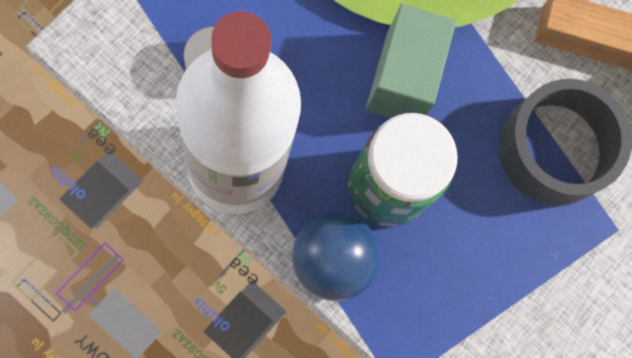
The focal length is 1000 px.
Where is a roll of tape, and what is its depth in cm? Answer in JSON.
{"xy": [598, 118], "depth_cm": 80.6}
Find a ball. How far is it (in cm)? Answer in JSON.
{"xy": [335, 256], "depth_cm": 71.9}
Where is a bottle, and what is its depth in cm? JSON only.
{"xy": [237, 116], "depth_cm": 56.7}
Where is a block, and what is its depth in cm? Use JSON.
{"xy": [411, 63], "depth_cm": 75.3}
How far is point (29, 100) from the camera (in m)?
1.409
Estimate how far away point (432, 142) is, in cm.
69.2
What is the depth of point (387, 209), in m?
0.726
